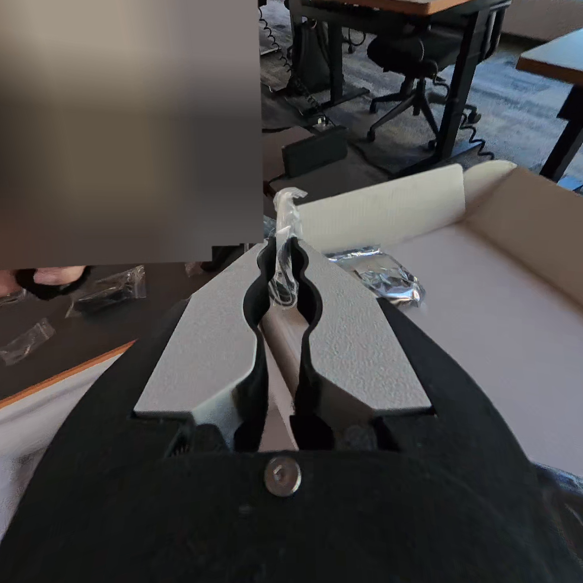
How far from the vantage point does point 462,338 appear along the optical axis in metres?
0.274

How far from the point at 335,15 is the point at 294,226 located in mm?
1772

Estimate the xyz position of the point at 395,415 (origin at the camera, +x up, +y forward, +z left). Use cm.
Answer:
(-2.6, 6.6, -2.2)

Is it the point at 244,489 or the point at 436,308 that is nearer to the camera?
the point at 244,489

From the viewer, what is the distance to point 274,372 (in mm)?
264

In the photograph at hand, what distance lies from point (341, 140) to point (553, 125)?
6.429 ft

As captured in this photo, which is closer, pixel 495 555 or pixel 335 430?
pixel 495 555

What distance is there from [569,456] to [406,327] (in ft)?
0.752

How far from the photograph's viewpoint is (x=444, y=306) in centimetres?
29.6

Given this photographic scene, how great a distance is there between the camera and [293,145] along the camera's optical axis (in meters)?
0.509

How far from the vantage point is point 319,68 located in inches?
86.97

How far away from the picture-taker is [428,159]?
5.230ft

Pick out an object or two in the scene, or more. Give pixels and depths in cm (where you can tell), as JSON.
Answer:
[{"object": "office chair", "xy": [410, 72], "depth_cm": 150.1}, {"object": "open cardboard box", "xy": [557, 219], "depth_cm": 31.7}, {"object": "small clear plastic bag", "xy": [284, 219]}]

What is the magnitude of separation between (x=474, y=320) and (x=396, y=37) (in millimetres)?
1382

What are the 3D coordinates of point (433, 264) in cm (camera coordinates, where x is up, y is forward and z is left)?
(3.2, 33.1, -15.7)

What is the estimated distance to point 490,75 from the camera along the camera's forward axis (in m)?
2.149

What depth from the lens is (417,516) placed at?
0.161 ft

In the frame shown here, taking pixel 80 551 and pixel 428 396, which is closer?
pixel 80 551
